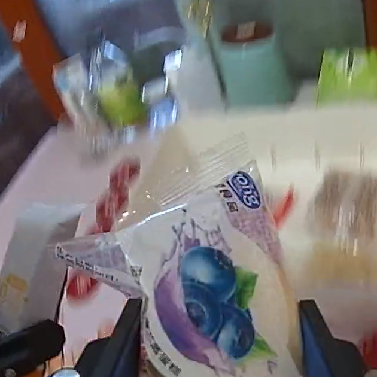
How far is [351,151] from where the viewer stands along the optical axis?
1.420 feet

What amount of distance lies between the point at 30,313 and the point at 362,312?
0.256 meters

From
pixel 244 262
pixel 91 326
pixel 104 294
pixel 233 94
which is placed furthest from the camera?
pixel 233 94

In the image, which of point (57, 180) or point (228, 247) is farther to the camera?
point (57, 180)

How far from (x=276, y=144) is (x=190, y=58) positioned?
21.6 centimetres

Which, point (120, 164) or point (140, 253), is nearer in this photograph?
point (140, 253)

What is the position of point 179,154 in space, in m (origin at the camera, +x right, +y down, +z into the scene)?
(-0.012, -0.046, 0.495)

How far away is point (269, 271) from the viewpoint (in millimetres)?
113

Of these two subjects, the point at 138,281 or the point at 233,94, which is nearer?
the point at 138,281

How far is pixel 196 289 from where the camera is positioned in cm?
11.2

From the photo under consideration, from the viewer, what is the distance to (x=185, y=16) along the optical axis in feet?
2.029

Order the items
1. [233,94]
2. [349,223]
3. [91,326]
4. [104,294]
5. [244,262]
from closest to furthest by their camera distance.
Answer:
1. [244,262]
2. [349,223]
3. [91,326]
4. [104,294]
5. [233,94]

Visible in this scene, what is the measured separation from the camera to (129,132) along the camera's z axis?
67.6 cm

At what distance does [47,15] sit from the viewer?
64.6cm

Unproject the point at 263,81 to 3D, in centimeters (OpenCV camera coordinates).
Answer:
(11.6, -17.2, 55.6)

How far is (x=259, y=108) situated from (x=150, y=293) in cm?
52.1

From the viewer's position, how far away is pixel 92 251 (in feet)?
0.409

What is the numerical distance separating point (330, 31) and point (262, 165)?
31.7 cm

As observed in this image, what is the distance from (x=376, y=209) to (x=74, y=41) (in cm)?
63.4

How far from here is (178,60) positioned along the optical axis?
616 mm

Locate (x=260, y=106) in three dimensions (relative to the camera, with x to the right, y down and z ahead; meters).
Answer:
(0.116, -0.137, 0.586)

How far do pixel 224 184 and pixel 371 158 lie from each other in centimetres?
37.9

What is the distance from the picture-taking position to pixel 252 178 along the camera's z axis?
123mm
